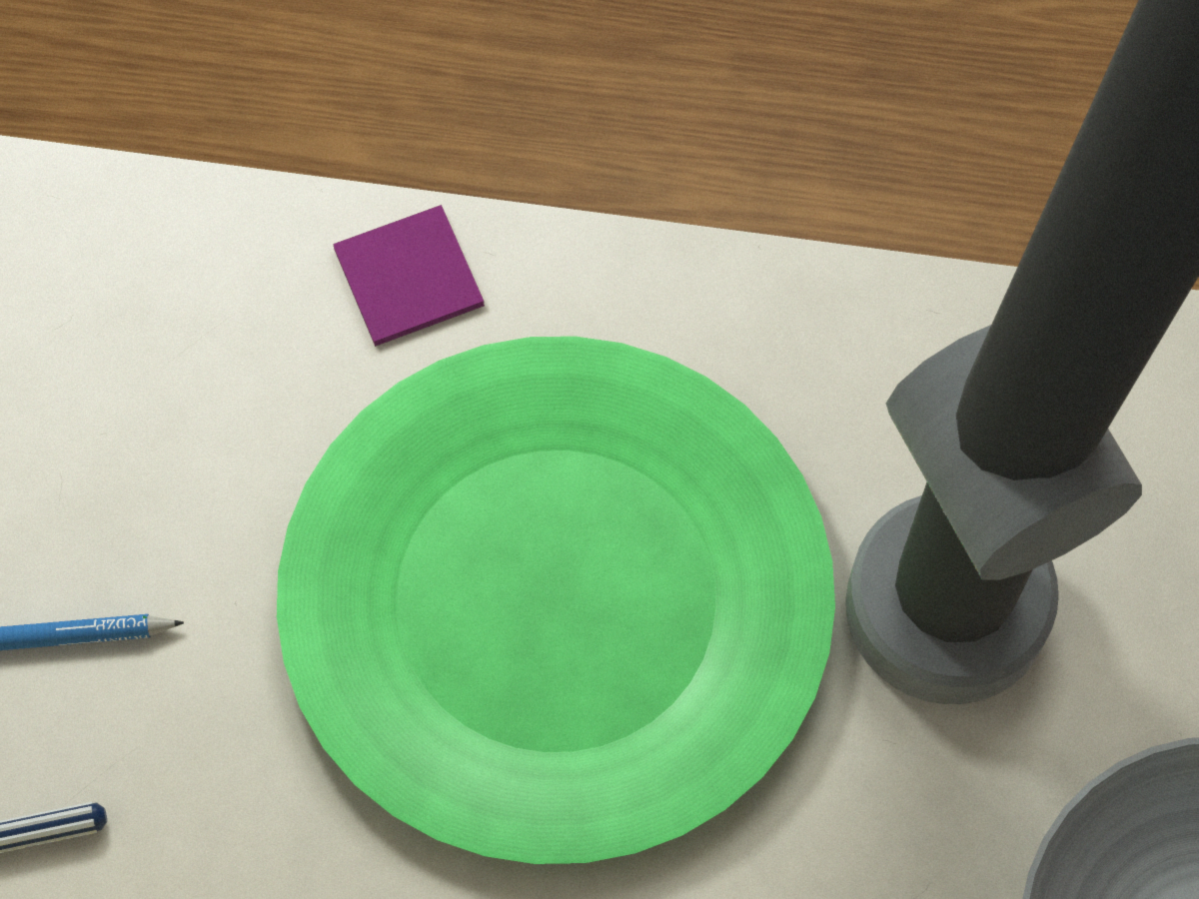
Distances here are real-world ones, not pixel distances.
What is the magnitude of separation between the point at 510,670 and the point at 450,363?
0.156 meters

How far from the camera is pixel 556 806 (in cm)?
114.2

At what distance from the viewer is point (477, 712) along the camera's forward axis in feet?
3.827

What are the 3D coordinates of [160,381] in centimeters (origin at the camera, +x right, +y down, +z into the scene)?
(-21.6, -3.4, 123.5)

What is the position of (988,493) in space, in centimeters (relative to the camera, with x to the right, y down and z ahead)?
(15.1, 1.7, 97.3)

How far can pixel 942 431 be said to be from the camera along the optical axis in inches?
38.84

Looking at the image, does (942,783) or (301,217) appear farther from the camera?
(301,217)

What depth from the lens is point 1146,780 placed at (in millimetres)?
1128

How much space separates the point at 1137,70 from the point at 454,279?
565 mm

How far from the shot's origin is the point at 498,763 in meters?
1.154

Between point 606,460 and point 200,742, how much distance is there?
236mm

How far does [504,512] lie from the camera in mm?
1205

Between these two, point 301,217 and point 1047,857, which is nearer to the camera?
point 1047,857

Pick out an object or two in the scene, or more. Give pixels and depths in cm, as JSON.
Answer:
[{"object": "plate", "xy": [556, 599], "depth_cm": 118.8}]

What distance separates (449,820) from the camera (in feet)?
3.725

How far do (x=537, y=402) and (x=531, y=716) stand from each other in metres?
0.157

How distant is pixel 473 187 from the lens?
202.4 centimetres

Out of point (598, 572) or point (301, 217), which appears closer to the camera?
point (598, 572)
